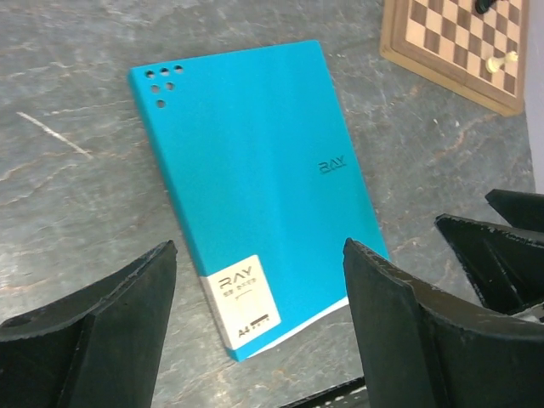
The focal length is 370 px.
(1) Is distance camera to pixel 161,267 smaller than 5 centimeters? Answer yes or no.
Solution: no
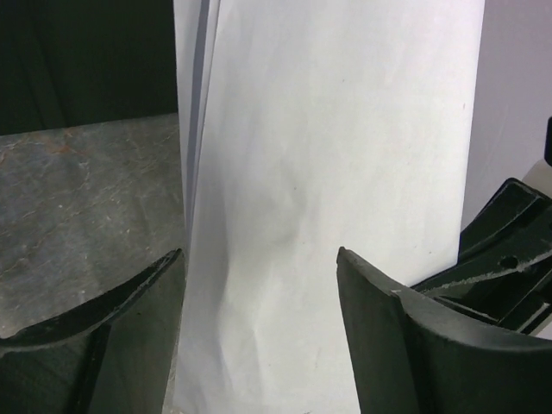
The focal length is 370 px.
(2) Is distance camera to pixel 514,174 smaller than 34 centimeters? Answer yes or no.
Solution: no
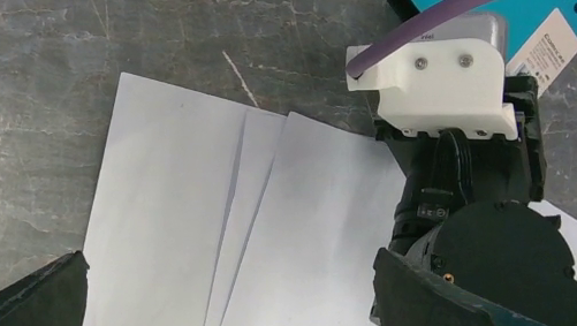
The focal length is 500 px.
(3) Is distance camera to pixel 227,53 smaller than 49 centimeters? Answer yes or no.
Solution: yes
